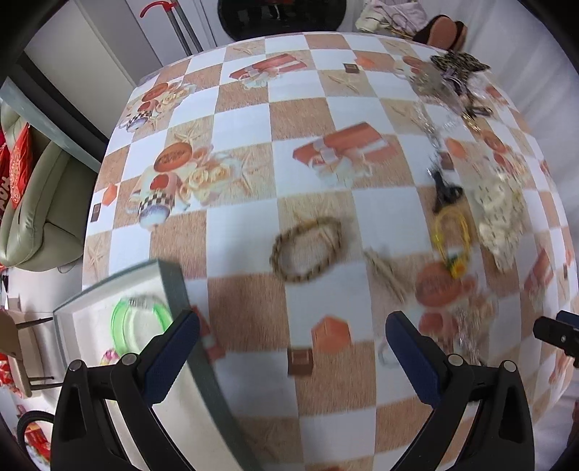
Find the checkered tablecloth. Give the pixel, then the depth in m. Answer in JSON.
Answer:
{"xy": [253, 123], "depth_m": 0.214}

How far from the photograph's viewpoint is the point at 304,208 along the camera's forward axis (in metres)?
0.190

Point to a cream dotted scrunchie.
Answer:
(501,214)

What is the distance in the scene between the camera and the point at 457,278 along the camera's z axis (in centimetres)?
16.5

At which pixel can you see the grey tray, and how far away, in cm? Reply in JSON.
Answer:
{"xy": [174, 283], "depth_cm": 16.6}

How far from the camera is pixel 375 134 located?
0.202 metres

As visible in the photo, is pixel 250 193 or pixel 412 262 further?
pixel 250 193

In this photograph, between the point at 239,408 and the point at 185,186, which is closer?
the point at 239,408

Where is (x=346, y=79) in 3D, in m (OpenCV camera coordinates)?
(0.070, -0.218, 0.223)

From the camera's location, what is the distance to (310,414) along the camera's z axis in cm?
15.2

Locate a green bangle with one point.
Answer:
[139,326]

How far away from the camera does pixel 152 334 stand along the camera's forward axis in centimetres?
17.0

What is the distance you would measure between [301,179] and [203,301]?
0.453 feet

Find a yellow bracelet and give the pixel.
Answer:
[452,236]

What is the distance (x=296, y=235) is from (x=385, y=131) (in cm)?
15.1

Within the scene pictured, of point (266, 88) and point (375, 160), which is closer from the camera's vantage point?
point (375, 160)

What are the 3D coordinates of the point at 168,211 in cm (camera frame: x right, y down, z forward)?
(-12.6, -3.7, 20.0)

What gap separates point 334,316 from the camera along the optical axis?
169 millimetres

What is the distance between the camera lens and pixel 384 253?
0.176 m

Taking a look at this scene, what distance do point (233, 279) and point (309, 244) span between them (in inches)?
2.74

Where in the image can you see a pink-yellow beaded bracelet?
(109,357)

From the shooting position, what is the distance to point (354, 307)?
16.9 cm

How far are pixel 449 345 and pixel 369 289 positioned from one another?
0.101m
